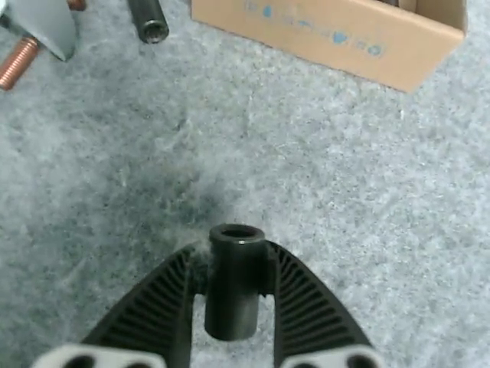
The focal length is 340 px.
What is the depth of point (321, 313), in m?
0.09
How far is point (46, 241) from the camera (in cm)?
16.1
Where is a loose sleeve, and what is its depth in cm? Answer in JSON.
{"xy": [149, 19], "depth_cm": 19.9}
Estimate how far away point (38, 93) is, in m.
0.18
